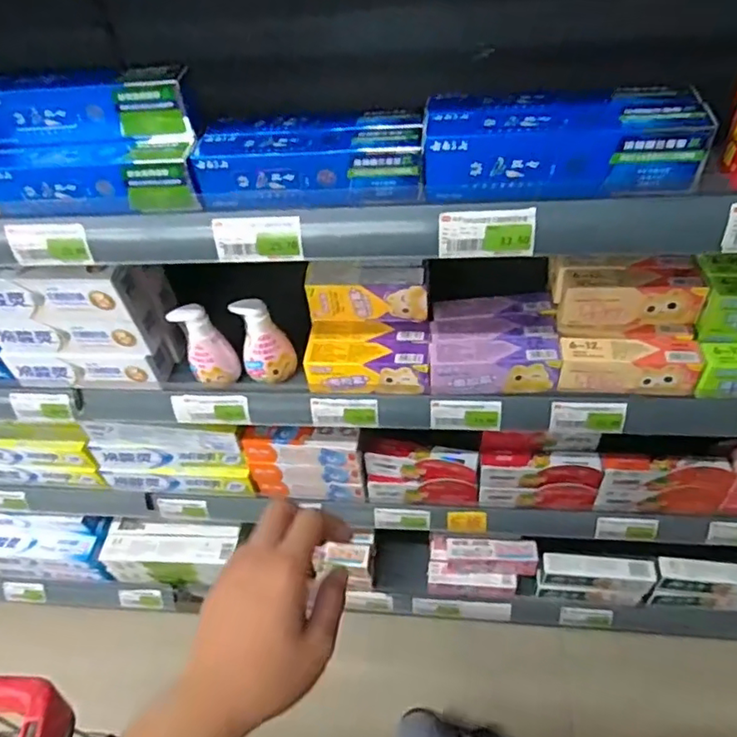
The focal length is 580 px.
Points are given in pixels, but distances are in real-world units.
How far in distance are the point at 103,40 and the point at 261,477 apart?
612 mm

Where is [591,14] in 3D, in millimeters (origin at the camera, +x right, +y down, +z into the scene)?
(315, -502, 823)

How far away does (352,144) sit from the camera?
0.478 metres

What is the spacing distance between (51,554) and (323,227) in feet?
2.718

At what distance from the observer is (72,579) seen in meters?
1.043

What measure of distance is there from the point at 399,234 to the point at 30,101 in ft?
1.119

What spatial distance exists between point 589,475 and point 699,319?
24.8cm

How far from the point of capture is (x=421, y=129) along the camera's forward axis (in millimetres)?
478

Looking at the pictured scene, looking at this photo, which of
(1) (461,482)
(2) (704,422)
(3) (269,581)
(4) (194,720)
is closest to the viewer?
(4) (194,720)

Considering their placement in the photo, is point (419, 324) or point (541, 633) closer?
point (419, 324)

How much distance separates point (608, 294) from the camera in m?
0.629

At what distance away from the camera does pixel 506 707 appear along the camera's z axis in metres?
1.051

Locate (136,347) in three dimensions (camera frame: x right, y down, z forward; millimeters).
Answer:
(-268, -25, 671)

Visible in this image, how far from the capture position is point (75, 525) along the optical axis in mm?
983

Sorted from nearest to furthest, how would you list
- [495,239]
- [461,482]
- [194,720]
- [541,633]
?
[194,720]
[495,239]
[461,482]
[541,633]

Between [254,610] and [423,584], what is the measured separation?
683mm

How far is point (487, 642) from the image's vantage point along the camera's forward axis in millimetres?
1113

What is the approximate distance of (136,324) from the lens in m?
0.650

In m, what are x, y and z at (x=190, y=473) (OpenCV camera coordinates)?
(-0.265, 0.157, 0.867)

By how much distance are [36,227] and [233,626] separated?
1.373ft

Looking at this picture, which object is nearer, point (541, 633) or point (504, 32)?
point (504, 32)

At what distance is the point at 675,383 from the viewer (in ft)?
2.077

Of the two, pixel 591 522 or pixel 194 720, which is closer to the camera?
pixel 194 720
